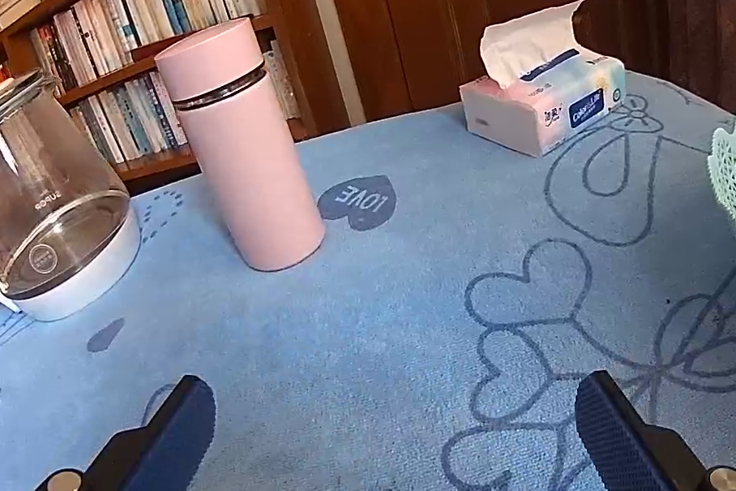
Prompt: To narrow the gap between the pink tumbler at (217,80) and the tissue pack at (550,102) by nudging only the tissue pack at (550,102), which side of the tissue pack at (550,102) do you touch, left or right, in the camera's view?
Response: right

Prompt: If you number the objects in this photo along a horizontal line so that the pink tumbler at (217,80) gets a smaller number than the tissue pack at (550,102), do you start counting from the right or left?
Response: left

